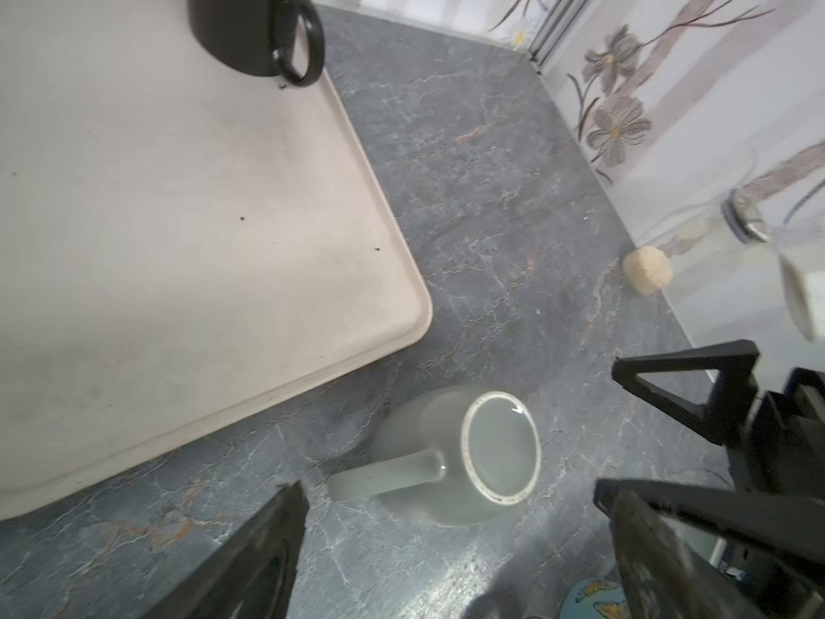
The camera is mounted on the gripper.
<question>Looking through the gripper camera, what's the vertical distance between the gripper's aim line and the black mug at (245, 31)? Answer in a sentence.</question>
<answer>In end-effector coordinates, the vertical delta from the gripper's pointing axis to the black mug at (245, 31) is 14.7 centimeters up.</answer>
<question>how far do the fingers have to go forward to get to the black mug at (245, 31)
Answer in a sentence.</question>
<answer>Projected onto the approach axis, the distance from the fingertips to the black mug at (245, 31) comes to 27.5 centimeters.</answer>
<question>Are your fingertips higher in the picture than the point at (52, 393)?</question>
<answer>No.</answer>
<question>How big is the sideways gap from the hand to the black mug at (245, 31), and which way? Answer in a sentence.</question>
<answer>The TCP must translate sideways to align with the black mug at (245, 31), by 16.4 centimeters left.</answer>
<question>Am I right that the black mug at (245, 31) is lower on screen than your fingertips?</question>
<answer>No.</answer>
